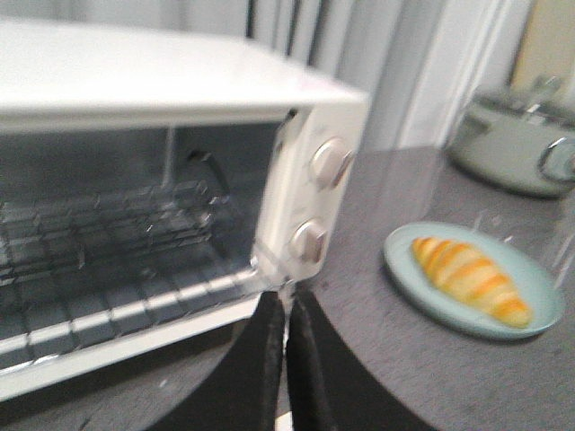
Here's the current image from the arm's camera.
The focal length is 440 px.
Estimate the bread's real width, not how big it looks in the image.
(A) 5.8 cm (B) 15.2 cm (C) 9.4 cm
(A) 5.8 cm

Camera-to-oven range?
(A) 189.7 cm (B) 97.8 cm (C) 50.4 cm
(C) 50.4 cm

